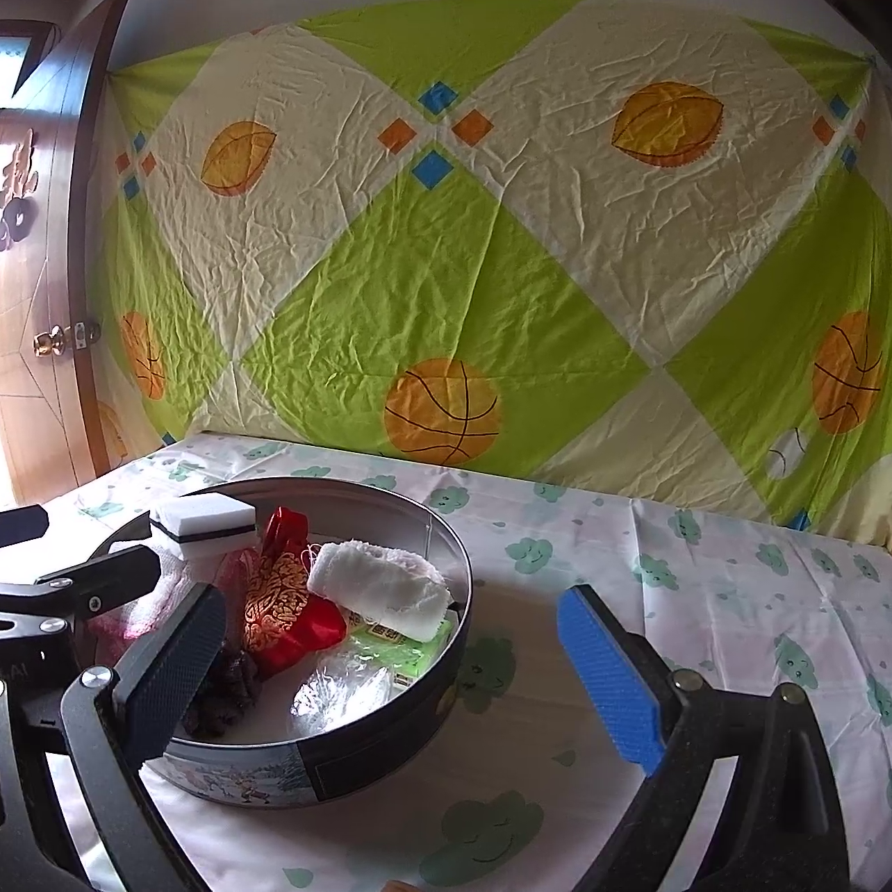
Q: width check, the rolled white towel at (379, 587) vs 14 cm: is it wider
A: no
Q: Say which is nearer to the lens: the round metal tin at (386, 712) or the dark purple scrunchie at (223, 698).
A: the round metal tin
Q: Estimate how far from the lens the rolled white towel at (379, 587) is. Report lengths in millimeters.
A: about 227 mm
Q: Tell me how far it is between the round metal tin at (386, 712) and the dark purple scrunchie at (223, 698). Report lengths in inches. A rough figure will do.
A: about 4 in
